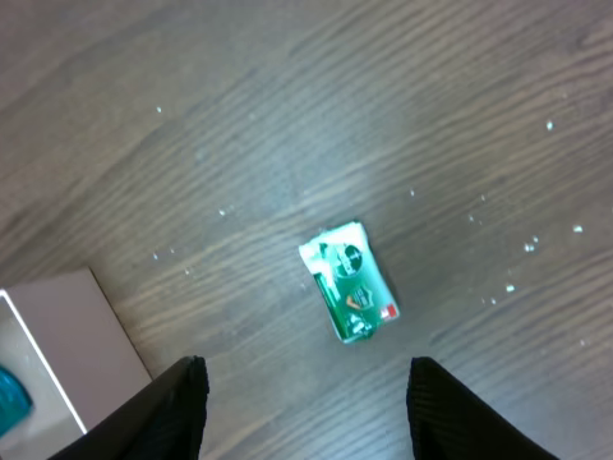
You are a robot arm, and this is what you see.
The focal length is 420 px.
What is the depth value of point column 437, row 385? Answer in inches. 3.0
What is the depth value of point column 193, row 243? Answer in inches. 14.9
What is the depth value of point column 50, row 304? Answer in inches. 12.5
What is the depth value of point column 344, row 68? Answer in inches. 14.1
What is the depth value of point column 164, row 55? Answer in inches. 14.6
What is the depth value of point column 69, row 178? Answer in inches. 15.2
